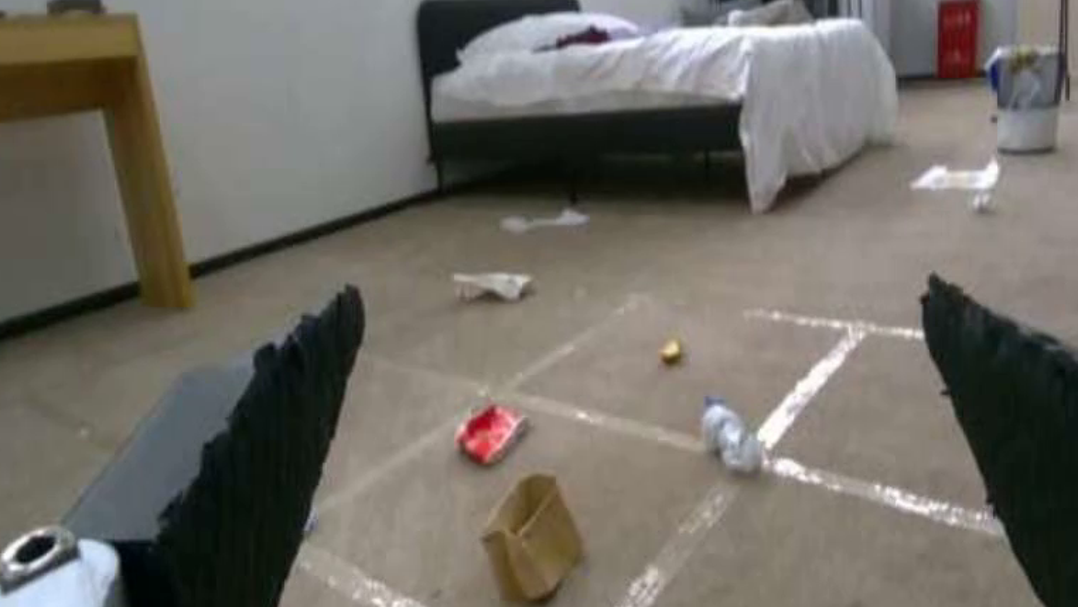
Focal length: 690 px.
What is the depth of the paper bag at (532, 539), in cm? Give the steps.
Real size: about 12.7 cm
Edges: (490, 558), (574, 521)
Size in the image = sqrt((574 - 490)^2 + (558 - 521)^2) = 92 px
Distance from the camera = focal length * real size / size in the image = 690 * 12.7 / 92 = 95.2 cm
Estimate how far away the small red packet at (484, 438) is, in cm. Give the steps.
Real size: about 12.3 cm
Edges: (469, 458), (508, 409)
Size in the image = sqrt((508 - 469)^2 + (458 - 409)^2) = 63 px
Distance from the camera = focal length * real size / size in the image = 690 * 12.3 / 63 = 134.7 cm
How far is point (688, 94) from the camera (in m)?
2.801
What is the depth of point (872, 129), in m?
3.531
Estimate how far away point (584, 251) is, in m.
2.516
